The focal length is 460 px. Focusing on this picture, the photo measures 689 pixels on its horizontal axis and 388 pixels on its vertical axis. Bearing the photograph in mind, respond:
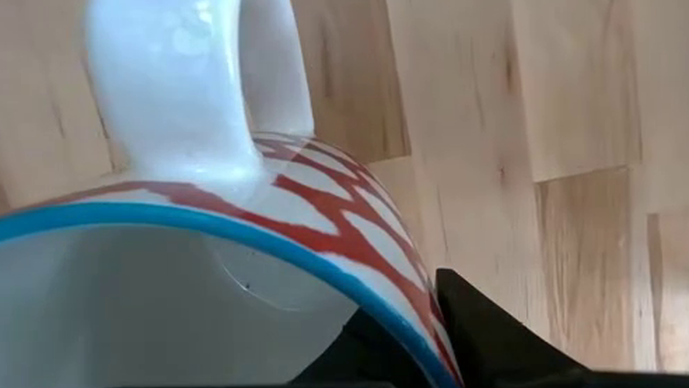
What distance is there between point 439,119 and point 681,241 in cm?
11.1

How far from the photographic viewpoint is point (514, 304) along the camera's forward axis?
0.176m

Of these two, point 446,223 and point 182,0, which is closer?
point 182,0

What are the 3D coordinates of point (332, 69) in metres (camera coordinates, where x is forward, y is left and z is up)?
(0.164, 0.004, 0.044)

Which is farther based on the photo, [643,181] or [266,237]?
[643,181]

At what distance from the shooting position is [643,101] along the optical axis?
0.539 ft

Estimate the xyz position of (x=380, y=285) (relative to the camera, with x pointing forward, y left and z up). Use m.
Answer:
(0.066, -0.005, -0.013)

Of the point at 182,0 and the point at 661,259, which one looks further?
the point at 661,259

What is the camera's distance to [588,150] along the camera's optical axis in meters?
0.167

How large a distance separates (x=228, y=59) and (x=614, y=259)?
16.7 cm

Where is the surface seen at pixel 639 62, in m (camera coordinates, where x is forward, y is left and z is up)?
(0.162, -0.110, 0.049)

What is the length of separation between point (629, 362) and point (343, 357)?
0.568 feet

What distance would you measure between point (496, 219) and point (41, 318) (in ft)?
0.469

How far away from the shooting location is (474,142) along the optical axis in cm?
16.7

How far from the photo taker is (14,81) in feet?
0.542

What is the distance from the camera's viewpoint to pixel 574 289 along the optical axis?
175 mm

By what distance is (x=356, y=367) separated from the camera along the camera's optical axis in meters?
0.061

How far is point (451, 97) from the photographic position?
0.541ft

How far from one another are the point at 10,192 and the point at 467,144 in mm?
166

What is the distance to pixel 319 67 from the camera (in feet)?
0.537
